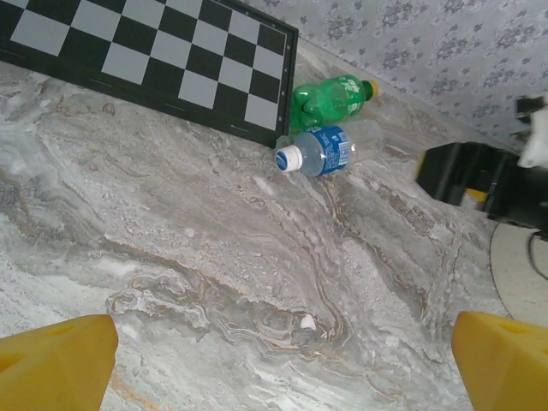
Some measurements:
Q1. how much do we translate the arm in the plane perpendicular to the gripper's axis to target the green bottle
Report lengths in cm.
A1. right 5.6, up 0.2

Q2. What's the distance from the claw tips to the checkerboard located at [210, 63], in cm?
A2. 38.4

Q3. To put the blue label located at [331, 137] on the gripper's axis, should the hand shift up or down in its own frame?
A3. down

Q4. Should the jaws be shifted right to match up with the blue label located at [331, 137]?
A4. Yes.

